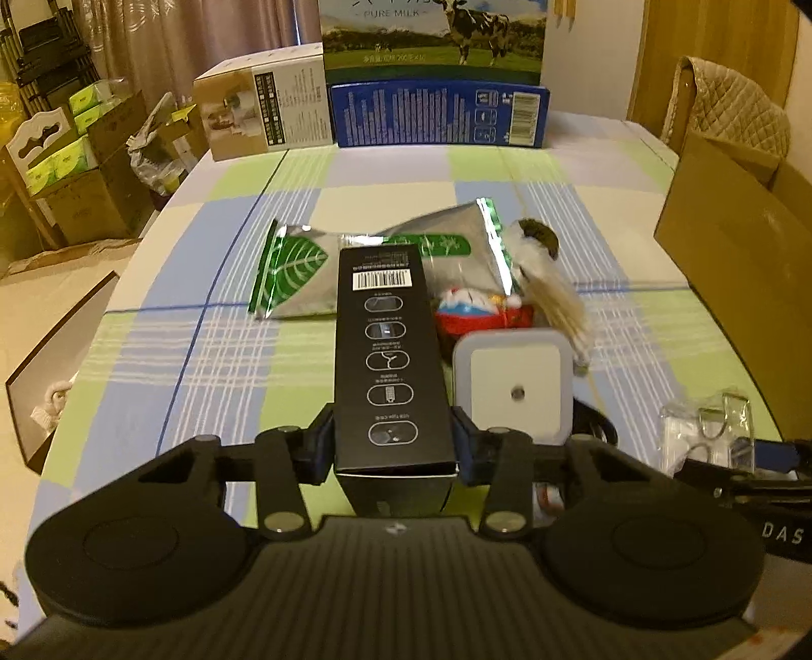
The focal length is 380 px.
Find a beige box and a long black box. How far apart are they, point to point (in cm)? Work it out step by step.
Beige box: pixel (264, 111), depth ≈ 42.5 cm
Long black box: pixel (385, 355), depth ≈ 14.8 cm
Gap across the image ≈ 33.7 cm
Depth gap = 42.5 - 14.8 = 27.7 cm
Total distance = sqrt(gap across the image^2 + depth gap^2) = sqrt(33.7^2 + 27.7^2) = 43.6 cm
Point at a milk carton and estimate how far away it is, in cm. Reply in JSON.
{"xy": [436, 45], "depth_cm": 36.2}
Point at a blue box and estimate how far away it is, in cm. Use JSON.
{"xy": [436, 114], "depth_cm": 43.0}
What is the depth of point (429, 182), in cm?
39.9
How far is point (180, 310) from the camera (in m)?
0.288
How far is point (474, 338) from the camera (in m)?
0.189
